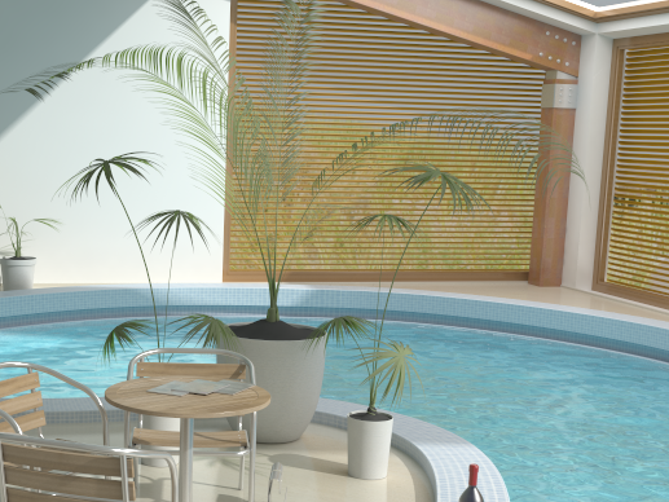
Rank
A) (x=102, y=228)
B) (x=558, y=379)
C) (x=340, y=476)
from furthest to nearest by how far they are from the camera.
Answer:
(x=102, y=228) > (x=558, y=379) > (x=340, y=476)

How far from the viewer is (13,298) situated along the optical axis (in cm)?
1151

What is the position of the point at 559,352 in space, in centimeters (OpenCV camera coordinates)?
(221, 101, 1162)

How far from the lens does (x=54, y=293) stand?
1188cm

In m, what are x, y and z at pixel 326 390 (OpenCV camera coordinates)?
(-0.06, 1.14, 9.40)

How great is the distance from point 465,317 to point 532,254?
7.71ft

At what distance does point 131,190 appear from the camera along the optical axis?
1317 cm

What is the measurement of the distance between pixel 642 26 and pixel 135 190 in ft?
19.5

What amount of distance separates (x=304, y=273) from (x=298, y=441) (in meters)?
7.42

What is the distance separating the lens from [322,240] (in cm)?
2137

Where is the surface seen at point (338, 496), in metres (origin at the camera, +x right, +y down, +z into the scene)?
(0.02, 1.25, 5.80)

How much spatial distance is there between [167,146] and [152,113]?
0.42 meters

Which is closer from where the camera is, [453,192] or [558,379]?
[453,192]

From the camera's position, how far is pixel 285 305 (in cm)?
1300

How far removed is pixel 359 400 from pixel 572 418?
5.30ft

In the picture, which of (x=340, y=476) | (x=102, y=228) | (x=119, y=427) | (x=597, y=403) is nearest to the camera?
(x=340, y=476)

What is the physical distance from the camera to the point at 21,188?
12.7m

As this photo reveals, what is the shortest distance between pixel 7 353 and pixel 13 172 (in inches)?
123

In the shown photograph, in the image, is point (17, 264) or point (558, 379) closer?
point (558, 379)

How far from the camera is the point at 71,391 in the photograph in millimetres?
8882

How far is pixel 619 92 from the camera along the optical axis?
14215mm

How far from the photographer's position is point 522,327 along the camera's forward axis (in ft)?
41.2

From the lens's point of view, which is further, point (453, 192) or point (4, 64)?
point (4, 64)
